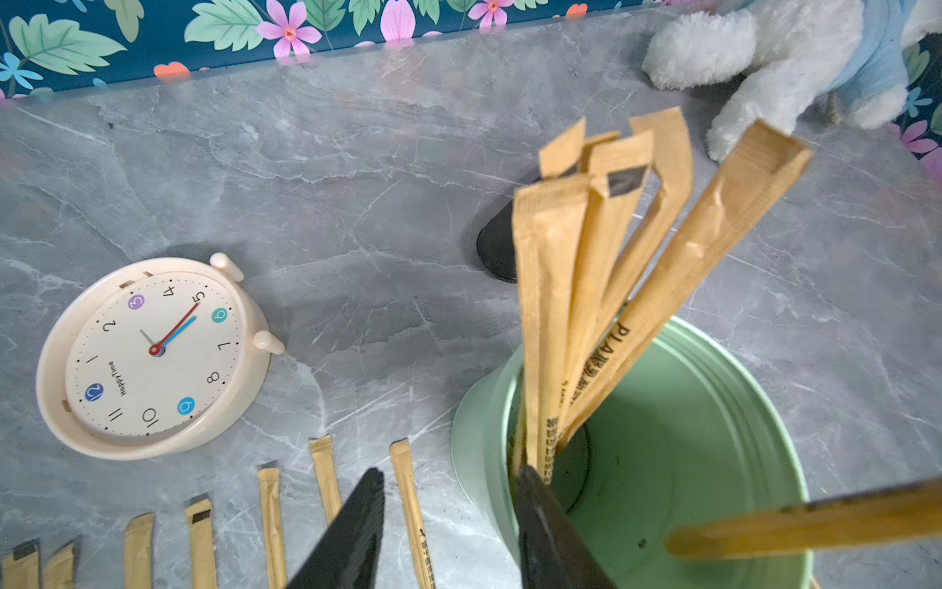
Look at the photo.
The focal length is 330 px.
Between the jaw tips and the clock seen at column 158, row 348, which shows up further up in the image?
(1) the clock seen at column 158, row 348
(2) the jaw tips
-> (1) the clock seen at column 158, row 348
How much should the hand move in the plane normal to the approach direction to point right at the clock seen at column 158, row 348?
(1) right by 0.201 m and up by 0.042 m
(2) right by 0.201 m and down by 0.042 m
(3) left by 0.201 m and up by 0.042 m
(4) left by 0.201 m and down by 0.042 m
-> (4) left by 0.201 m and down by 0.042 m
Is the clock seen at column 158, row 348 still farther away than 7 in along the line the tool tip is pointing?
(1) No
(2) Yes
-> (1) No
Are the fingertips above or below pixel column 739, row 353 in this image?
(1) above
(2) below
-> (2) below
